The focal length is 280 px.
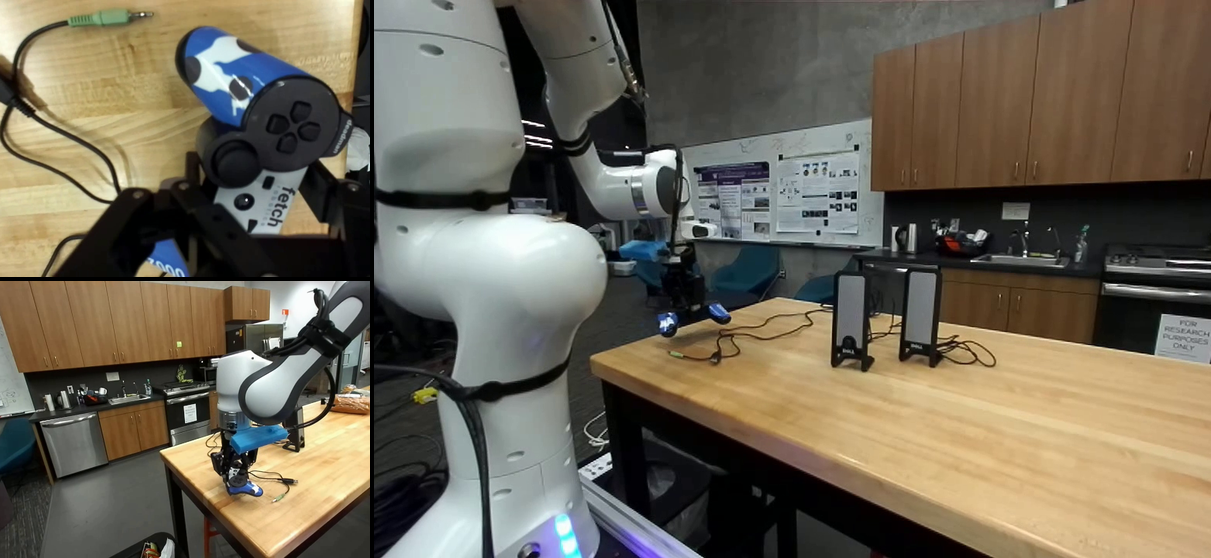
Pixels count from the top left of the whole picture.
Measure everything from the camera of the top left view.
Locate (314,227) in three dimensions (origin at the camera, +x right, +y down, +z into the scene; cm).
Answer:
(10.8, 7.4, 22.9)

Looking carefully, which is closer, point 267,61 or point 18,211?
point 267,61

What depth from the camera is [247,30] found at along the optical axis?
175 mm

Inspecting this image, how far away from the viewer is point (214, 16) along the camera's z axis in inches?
6.82

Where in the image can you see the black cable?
(68,135)

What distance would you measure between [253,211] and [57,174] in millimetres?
158

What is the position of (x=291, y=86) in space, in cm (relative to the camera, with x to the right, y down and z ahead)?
(4.5, -2.2, 11.8)

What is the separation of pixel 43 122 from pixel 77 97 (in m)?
0.029

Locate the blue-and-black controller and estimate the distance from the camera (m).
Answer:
[280, 154], 0.129 m

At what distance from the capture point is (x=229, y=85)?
0.128 meters

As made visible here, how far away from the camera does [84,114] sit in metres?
0.205

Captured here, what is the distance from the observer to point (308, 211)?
22.4 cm

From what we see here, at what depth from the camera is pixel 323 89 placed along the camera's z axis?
4.68 inches

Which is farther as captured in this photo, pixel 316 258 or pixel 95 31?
pixel 95 31

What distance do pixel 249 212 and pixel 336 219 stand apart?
1.85 inches

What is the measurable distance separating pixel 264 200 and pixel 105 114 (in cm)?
12.4

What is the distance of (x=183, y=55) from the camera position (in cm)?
15.1

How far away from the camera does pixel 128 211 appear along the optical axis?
0.340 feet

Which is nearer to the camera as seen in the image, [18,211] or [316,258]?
[316,258]
